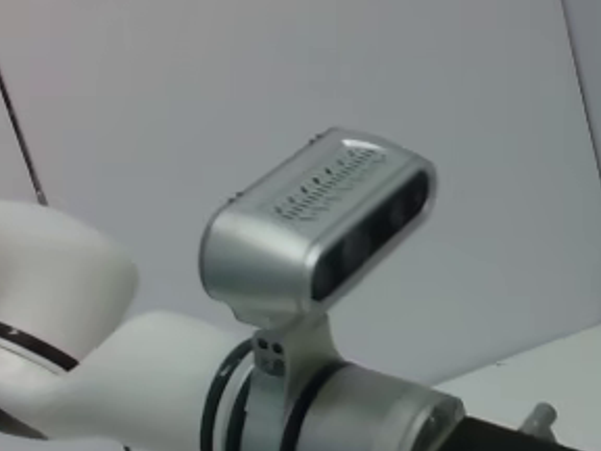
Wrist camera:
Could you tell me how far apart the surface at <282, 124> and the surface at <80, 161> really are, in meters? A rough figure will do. ~0.14 m
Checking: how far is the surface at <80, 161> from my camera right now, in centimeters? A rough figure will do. ~85 cm
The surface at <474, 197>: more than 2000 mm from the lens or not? no
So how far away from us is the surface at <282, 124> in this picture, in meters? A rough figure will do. ~0.89 m
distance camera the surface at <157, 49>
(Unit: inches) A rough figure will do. ~34 in
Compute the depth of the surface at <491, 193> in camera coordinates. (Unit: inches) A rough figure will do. ~37 in
